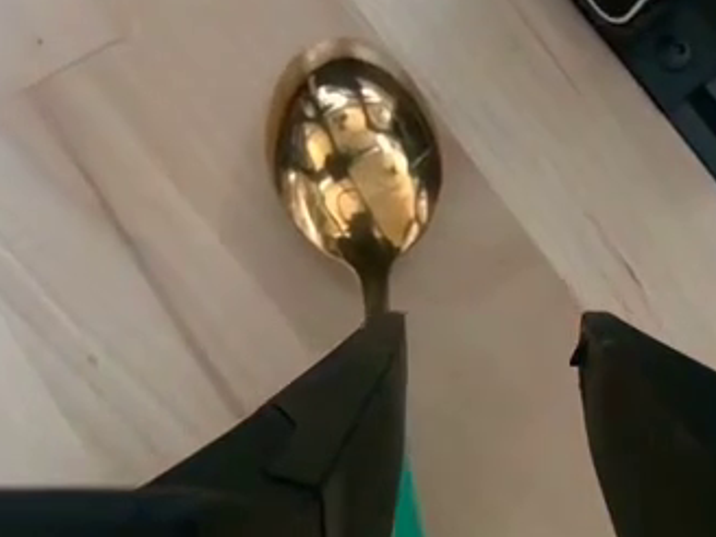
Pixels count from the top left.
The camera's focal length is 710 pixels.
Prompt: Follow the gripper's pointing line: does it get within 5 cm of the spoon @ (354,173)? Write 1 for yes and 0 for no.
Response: 1

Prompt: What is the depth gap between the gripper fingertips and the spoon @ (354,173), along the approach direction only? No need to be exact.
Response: Around 3 cm forward.

